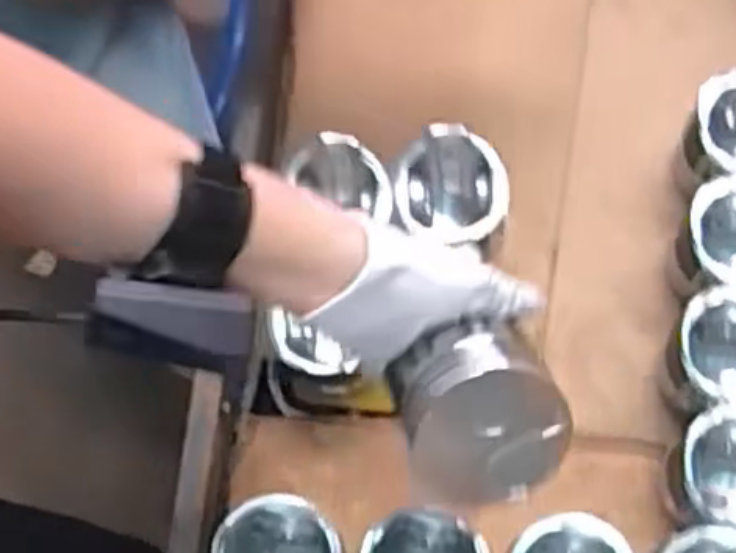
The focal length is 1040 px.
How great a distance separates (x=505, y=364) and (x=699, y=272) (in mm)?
282

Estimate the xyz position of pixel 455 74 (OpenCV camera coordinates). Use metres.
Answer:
(0.079, -0.180, 0.934)

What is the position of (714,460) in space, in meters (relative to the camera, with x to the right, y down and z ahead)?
(0.244, 0.129, 0.717)

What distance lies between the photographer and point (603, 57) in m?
0.867

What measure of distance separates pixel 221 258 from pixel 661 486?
41.2cm

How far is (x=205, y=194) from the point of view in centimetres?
46.2

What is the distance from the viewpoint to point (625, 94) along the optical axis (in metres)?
0.864

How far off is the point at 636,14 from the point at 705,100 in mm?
155

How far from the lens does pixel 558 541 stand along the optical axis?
2.218ft

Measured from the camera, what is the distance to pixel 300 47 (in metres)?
0.979

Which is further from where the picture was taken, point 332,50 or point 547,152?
point 332,50

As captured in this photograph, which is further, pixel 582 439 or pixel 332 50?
pixel 332 50

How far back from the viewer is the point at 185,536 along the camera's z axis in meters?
0.657

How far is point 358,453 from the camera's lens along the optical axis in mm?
756

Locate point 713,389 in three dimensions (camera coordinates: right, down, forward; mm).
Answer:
(232, 76, 688)

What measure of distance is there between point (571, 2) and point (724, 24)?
12.8 cm

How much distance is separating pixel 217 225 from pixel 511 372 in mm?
157

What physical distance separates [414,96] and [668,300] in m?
0.320

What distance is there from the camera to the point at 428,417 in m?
0.514

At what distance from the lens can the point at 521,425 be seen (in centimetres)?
51.6
